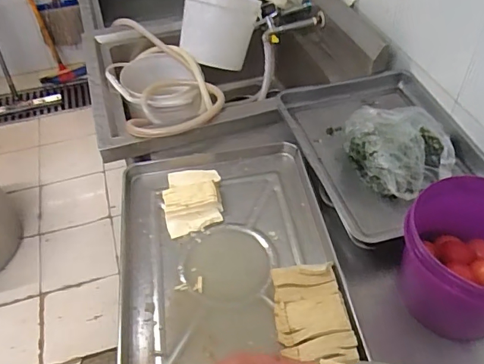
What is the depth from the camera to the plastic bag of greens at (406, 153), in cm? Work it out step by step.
Edges: (345, 151), (455, 152)
Physical span parallel to the image plane ~ 23.7 cm
Span in pixels = sqrt((455 - 345)**2 + (152 - 151)**2) = 110 px
Focal length ~ 460 px
Distance = focal length * physical span / span in pixels = 460 * 23.7 / 110 = 99.1 cm
